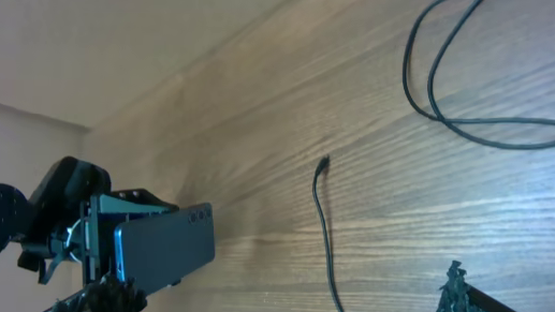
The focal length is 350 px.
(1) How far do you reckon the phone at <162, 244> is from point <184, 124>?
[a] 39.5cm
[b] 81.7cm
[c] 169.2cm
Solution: [a] 39.5cm
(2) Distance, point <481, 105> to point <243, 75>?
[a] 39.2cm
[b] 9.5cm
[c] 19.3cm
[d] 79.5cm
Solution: [a] 39.2cm
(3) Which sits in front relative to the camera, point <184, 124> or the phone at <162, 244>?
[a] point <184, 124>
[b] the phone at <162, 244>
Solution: [b] the phone at <162, 244>
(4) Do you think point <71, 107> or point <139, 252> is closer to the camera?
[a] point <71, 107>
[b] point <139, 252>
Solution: [b] point <139, 252>
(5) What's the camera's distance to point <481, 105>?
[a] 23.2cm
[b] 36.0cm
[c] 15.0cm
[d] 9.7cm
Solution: [b] 36.0cm
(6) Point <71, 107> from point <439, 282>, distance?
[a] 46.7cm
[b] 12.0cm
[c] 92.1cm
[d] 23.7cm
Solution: [c] 92.1cm
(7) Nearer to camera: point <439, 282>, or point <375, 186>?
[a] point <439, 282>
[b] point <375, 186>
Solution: [a] point <439, 282>
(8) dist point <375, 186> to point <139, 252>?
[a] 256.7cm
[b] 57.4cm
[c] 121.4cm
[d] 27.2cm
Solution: [d] 27.2cm
